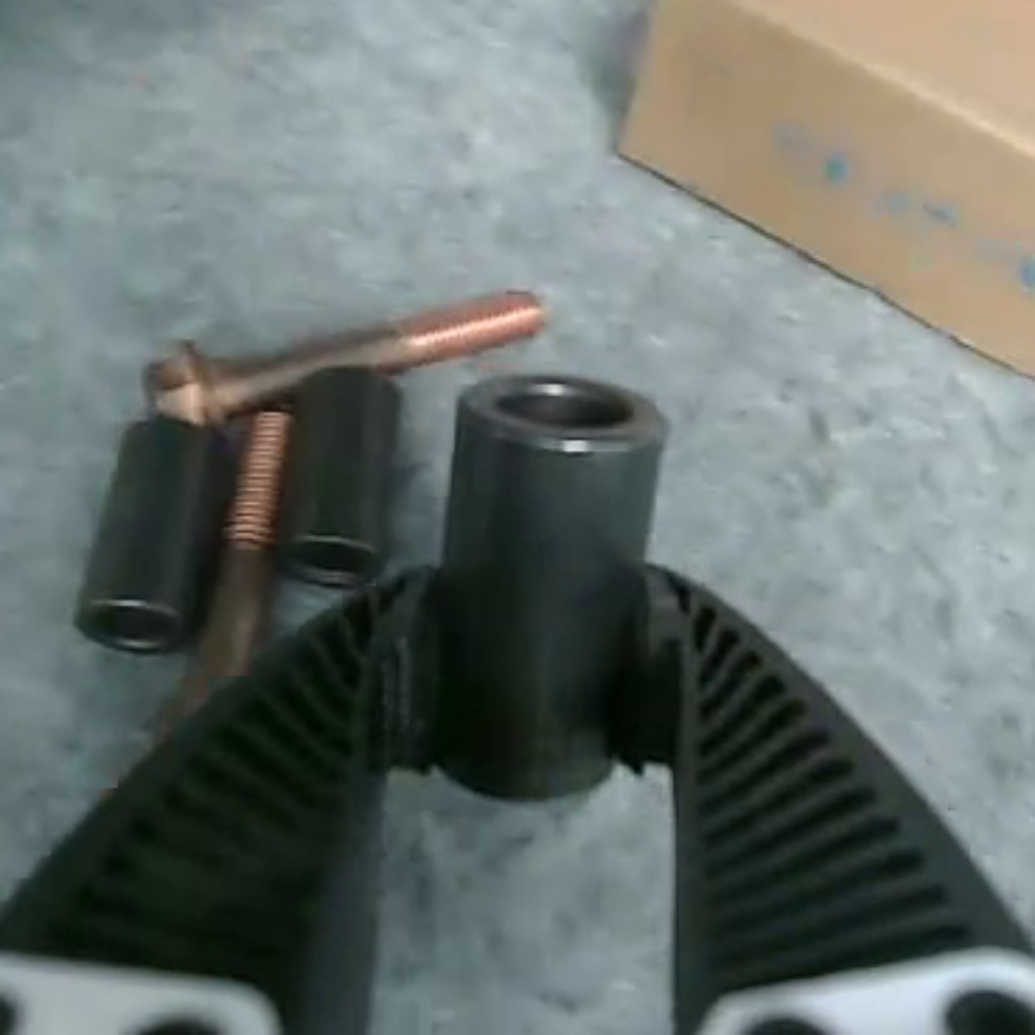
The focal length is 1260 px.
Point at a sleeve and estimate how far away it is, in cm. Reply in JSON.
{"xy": [548, 545], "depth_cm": 11.0}
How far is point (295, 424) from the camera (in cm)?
21.6
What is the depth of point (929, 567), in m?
0.231
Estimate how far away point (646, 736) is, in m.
0.116
